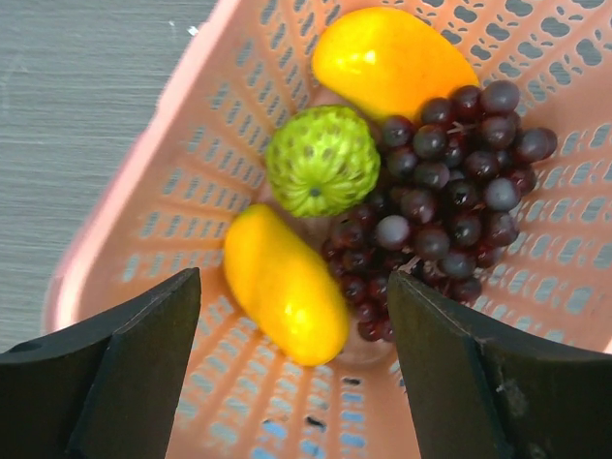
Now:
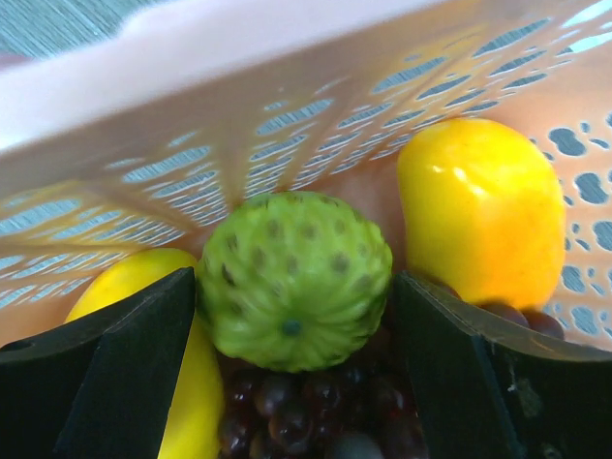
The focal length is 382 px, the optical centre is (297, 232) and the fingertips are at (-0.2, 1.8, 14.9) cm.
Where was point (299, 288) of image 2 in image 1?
[300, 172]
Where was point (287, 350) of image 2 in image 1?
[323, 203]
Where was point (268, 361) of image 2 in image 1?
[319, 212]
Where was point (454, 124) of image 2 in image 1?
[324, 34]
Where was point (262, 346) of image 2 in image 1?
[309, 206]
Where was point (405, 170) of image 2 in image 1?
[320, 76]
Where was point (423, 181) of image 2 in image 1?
[328, 75]
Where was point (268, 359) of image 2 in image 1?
[318, 212]
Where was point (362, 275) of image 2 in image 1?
[325, 150]
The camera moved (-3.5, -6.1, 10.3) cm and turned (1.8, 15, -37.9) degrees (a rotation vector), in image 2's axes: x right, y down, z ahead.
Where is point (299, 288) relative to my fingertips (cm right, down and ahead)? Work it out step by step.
In image 1: (300, 172)
Lens distortion: small
Corrected for the turn = (300, 172) rotated by (-1.8, -15, 37.9) degrees = (239, 165)
Parallax in y = 165 − 288 = -123 px
Pixels from centre = 165 − 232 = -67 px
Depth = (focal length × move down − pixels from centre × move ahead) ÷ parallax = (382 × (-6.1) − (-67) × 10.3) ÷ (-123) = (-2330.2 − (-690.1)) ÷ (-123) = -1640.1 ÷ (-123) = 13.3 cm
Right of the camera = (x − centre x) × depth ÷ focal length = (299 − 297) × 13.3 ÷ 382 = 0.1 cm
Down from the camera = (y − centre y) × depth ÷ focal length = (288 − 232) × 13.3 ÷ 382 = 1.9 cm
Offset = (right, down, depth) − fingertips = (0.1, 1.9, 13.3) − (-0.2, 1.8, 14.9) = (0.3, 0.1, -1.6) cm
Would the fingertips close on that exact spot? maybe
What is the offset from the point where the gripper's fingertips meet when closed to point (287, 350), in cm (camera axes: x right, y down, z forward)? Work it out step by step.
In image 1: (323, 203)
Lens distortion: small
Corrected for the turn = (323, 203) rotated by (-1.8, -15, 37.9) degrees = (238, 204)
Parallax in y = 204 − 350 = -146 px
Pixels from centre = 204 − 232 = -28 px
Depth = (focal length × move down − pixels from centre × move ahead) ÷ parallax = (382 × (-6.1) − (-28) × 10.3) ÷ (-146) = (-2330.2 − (-288.4)) ÷ (-146) = -2041.8 ÷ (-146) = 14.0 cm
Right of the camera = (x − centre x) × depth ÷ focal length = (287 − 297) × 14.0 ÷ 382 = -0.4 cm
Down from the camera = (y − centre y) × depth ÷ focal length = (350 − 232) × 14.0 ÷ 382 = 4.3 cm
Offset = (right, down, depth) − fingertips = (-0.4, 4.3, 14.0) − (-0.2, 1.8, 14.9) = (-0.2, 2.5, -0.9) cm
Would the fingertips close on that exact spot? maybe
